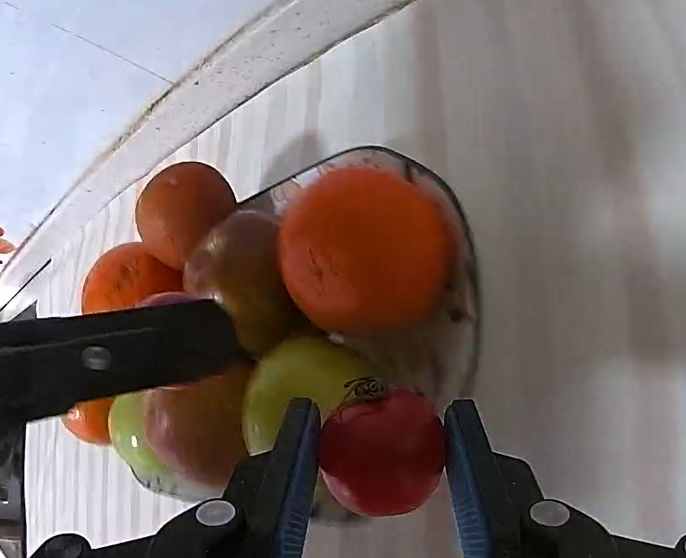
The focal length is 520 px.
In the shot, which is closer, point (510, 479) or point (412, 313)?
point (510, 479)

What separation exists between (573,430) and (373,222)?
0.316ft

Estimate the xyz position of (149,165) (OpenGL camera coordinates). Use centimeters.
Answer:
(-18.2, 10.5, -45.4)

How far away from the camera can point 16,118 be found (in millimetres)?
388

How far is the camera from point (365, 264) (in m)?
0.165

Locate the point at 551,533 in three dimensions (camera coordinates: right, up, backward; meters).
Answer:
(0.032, -0.040, -0.069)

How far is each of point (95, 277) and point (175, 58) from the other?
6.91 inches

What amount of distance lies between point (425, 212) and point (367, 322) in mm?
42

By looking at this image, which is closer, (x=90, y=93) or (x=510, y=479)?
(x=510, y=479)

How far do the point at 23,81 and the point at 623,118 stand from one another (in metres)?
0.419

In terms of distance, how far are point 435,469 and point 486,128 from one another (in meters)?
0.155

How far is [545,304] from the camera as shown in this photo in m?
0.177

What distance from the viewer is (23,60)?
0.322 metres

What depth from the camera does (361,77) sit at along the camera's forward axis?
0.284 m

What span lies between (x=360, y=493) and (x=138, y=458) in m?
0.178

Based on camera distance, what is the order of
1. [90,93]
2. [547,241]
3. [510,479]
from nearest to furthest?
[510,479], [547,241], [90,93]

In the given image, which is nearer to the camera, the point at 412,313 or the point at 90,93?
the point at 412,313

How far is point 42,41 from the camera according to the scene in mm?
305

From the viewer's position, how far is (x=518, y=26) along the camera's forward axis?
0.706 ft

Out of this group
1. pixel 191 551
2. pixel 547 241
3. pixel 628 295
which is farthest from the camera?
pixel 547 241

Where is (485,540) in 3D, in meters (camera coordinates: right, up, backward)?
(0.022, -0.042, -0.073)

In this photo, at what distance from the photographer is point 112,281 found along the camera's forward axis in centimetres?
26.0

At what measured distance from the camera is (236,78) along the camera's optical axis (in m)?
0.345
